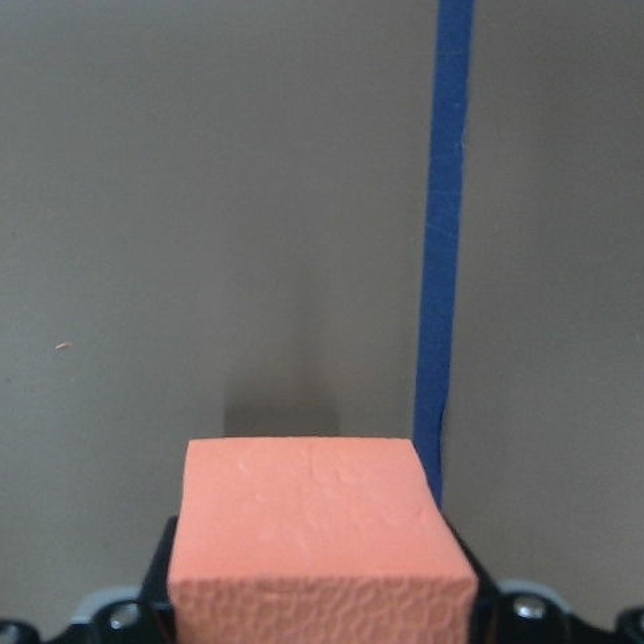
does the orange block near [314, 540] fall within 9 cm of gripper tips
Yes.
